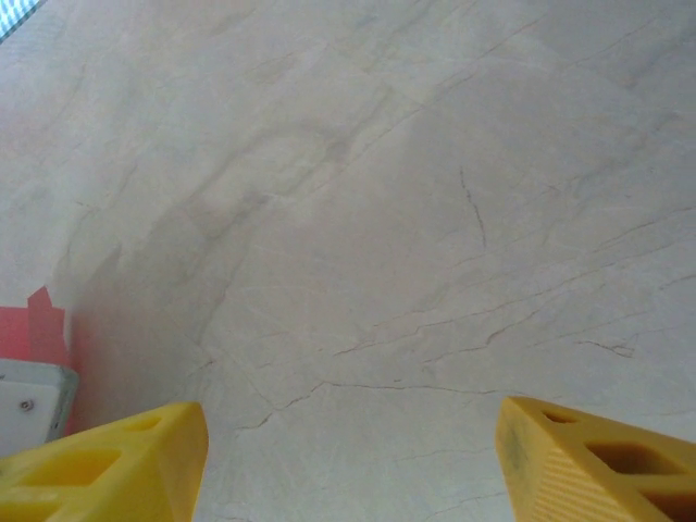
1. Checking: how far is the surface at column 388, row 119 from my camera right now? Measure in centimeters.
roughly 24.8 cm
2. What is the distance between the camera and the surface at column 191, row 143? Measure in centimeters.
roughly 31.5 cm
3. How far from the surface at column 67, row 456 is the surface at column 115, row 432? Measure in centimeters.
roughly 0.8 cm
